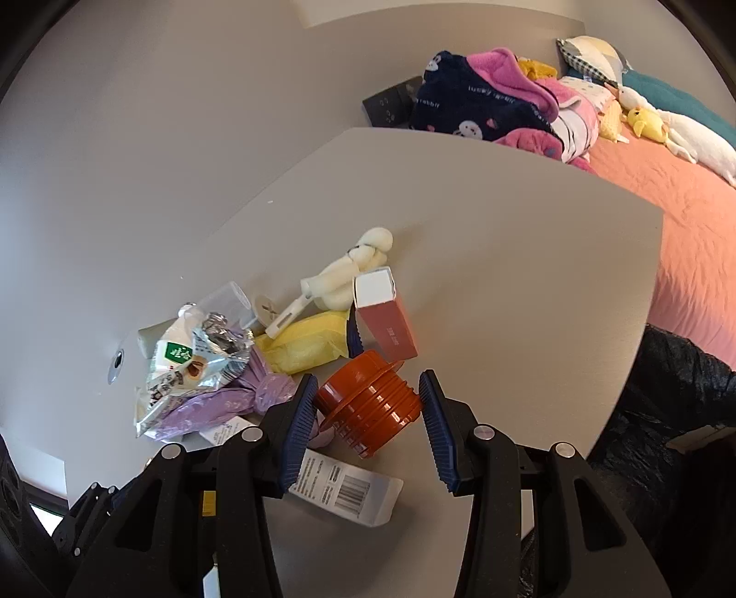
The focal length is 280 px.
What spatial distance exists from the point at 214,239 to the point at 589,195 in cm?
47.2

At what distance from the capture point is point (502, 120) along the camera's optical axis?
33.6 cm

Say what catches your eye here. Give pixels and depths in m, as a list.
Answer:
- bench [506,285]: 0.172 m
- orange ribbed cap [368,400]: 0.104 m

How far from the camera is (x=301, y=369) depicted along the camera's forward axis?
183 mm

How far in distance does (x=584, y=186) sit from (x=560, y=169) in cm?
3.4

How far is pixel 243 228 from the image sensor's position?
34.9 cm

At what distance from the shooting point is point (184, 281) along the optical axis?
1.113 feet

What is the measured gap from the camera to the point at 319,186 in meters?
0.334

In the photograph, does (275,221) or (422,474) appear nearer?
(422,474)

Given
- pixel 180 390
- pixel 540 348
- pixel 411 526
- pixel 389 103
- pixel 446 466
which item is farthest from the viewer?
pixel 389 103

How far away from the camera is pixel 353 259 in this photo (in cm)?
19.0

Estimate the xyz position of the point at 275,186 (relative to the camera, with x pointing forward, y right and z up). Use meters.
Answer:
(0.387, -0.144, 0.188)

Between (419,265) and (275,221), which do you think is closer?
(419,265)

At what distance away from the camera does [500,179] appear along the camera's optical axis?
0.228 m

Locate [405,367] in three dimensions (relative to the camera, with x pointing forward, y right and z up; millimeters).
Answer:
(169, 22, -35)

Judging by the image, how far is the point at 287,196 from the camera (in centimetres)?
35.1

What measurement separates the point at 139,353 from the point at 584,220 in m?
0.531

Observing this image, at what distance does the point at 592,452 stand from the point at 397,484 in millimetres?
109
